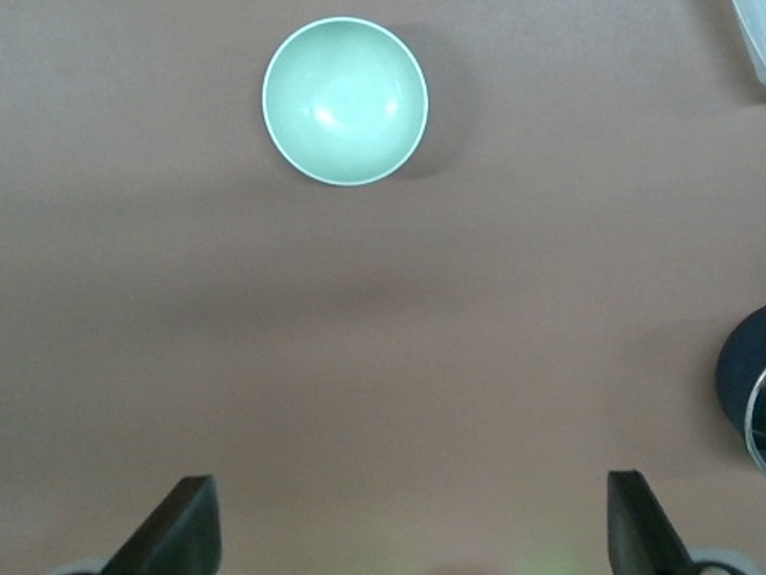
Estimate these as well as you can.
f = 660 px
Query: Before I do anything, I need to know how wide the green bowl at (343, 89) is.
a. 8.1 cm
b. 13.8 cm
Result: b
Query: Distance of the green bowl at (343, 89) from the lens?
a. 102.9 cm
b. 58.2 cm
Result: b
